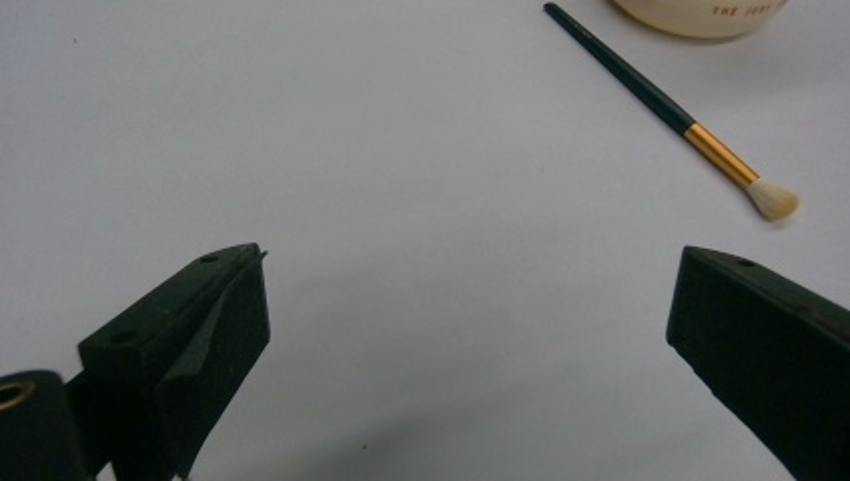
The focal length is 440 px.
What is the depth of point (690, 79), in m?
0.22
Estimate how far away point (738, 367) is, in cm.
7.8
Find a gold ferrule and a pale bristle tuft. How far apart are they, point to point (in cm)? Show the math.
Gold ferrule: pixel (700, 139), depth ≈ 19.4 cm
Pale bristle tuft: pixel (774, 199), depth ≈ 17.7 cm
Offset in the image plane ≈ 3.5 cm
Depth offset = 19.4 - 17.7 = 1.7 cm
Total distance = sqrt(offset in the image plane^2 + depth offset^2) = sqrt(3.5^2 + 1.7^2) = 3.9 cm
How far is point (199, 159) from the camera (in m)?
0.17
